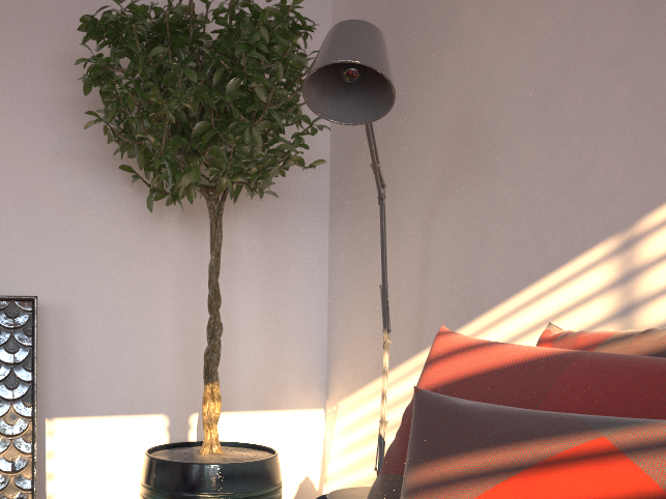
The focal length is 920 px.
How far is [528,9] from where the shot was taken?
2377mm

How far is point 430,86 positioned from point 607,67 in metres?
0.76

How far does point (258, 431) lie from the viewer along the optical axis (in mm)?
3241

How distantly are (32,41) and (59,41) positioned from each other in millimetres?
87

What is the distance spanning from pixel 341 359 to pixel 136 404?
2.42 feet

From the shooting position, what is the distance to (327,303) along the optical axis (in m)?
3.38

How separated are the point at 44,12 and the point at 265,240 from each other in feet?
3.51

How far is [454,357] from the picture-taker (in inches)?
63.6

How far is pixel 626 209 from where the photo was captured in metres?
2.04

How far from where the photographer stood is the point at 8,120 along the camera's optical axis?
2915 millimetres

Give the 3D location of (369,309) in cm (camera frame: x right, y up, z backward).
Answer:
(12, -20, -309)

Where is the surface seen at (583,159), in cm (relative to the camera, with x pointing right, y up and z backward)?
(58, 21, -217)

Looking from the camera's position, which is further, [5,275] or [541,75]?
[5,275]

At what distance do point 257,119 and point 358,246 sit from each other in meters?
0.66

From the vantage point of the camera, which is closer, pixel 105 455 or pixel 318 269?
pixel 105 455

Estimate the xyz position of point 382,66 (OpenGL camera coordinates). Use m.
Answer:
(0.10, 0.37, -1.87)

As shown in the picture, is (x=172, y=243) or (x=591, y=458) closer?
(x=591, y=458)

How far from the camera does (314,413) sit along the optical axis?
3339 mm

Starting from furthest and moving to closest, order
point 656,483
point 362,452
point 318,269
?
point 318,269 → point 362,452 → point 656,483

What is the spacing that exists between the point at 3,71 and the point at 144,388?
1.14 meters

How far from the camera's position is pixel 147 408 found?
307 centimetres

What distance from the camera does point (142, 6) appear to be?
2574 millimetres

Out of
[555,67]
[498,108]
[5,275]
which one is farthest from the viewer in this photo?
[5,275]
